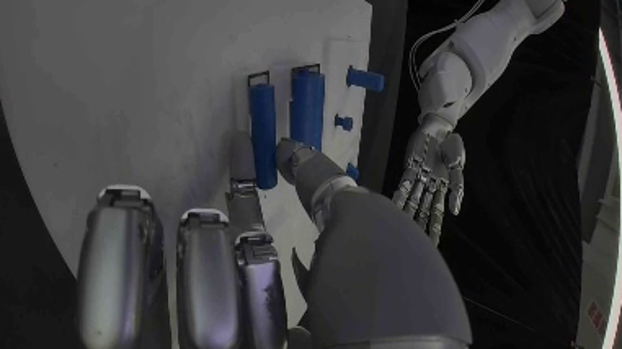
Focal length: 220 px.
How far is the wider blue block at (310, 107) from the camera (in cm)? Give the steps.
True span ≈ 2.4 cm
Edges: (291, 107), (324, 108)
Span in the image = √((324 − 291)² + (108 − 107)²) = 33 px
Distance = focal length × true span / span in the image = 220 × 2.4 / 33 = 16.0 cm
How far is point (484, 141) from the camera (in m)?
0.670
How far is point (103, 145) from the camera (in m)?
0.075
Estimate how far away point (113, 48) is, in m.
0.066
